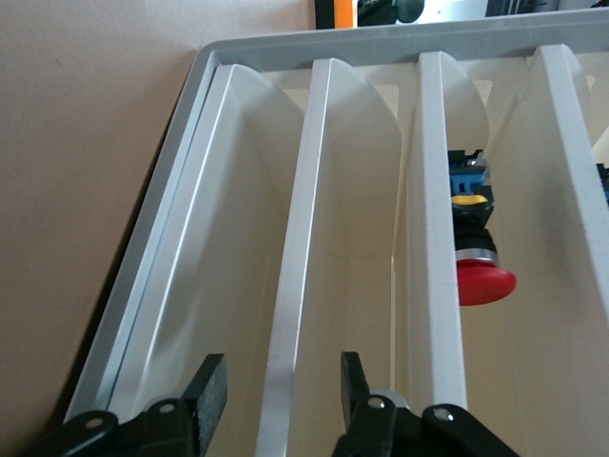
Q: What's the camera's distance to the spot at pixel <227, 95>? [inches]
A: Roughly 9.2 in
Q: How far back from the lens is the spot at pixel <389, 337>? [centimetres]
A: Roughly 35.3 cm
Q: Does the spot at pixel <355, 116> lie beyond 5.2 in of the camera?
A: Yes
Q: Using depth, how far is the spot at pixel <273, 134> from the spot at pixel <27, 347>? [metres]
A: Roughly 0.200 m
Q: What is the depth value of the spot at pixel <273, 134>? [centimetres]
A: Roughly 27.8 cm
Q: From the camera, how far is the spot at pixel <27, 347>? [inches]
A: Roughly 5.4 in
